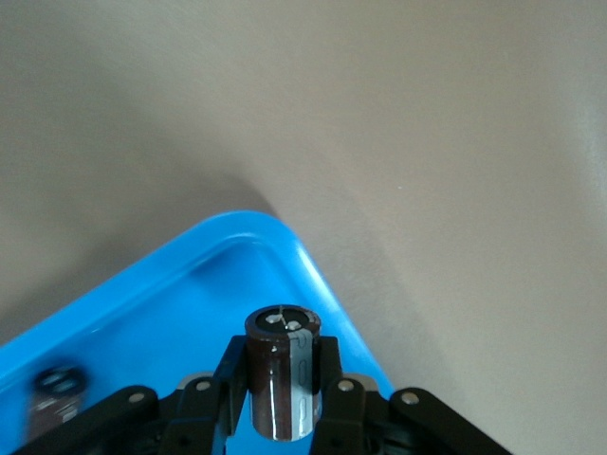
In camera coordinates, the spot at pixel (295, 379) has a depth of 5.5 in.
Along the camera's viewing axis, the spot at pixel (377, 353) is 10.1 in out.
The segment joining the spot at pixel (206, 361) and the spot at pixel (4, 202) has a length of 5.7 in.
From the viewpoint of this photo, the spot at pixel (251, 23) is 7.8 in away.
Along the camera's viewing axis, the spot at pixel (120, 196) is 8.1 in out.
